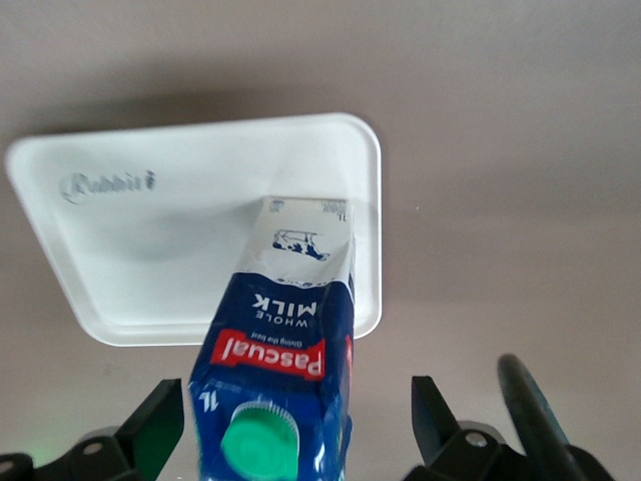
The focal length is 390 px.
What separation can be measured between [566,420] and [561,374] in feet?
0.260

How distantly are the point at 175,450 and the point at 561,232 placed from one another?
51.7 cm

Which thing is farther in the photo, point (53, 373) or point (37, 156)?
point (53, 373)

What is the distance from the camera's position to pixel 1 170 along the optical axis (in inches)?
12.78

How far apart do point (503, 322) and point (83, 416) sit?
50.6cm

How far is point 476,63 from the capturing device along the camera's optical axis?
27.5 centimetres

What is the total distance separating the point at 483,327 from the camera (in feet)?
1.273

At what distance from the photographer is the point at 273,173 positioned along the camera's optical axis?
0.314m

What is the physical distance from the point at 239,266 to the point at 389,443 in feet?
1.207

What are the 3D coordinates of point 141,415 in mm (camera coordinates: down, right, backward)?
(54, -57, -120)

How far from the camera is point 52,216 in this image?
1.111 ft

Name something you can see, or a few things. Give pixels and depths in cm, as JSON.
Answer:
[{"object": "standing milk", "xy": [281, 351], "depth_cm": 18.0}]

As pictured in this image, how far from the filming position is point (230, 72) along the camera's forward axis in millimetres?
283

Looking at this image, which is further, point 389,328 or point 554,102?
point 389,328

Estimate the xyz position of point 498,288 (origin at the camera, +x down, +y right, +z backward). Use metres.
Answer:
(0.043, 0.166, -0.365)

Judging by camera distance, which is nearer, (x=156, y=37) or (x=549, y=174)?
(x=156, y=37)

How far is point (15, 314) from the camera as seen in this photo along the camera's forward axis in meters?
0.401

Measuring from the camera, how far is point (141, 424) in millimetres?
115
